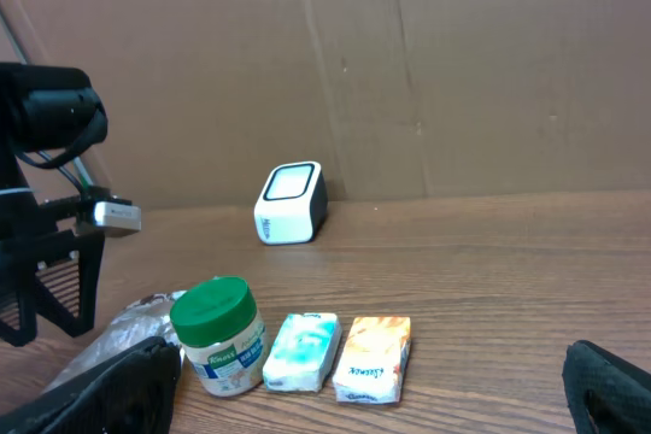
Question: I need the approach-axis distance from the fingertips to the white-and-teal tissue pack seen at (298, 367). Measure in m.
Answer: 0.170 metres

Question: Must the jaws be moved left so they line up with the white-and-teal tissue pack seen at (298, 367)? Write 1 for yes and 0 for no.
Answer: 1

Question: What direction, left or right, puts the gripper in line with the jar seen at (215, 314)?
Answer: left

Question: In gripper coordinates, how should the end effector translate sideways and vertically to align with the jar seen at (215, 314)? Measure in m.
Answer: left: 0.131 metres and down: 0.129 metres

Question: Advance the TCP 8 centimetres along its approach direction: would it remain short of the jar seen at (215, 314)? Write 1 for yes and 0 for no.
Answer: 1

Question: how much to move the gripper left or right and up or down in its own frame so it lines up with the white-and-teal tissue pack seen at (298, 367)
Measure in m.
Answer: left: 0.068 metres and down: 0.177 metres

